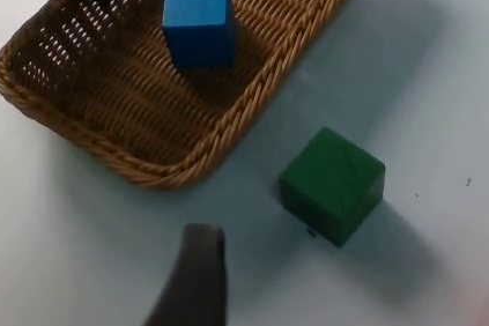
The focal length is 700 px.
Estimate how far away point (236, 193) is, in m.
0.516
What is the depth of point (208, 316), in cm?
8.7
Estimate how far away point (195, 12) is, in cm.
53.4
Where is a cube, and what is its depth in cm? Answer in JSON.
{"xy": [198, 19], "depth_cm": 53.0}
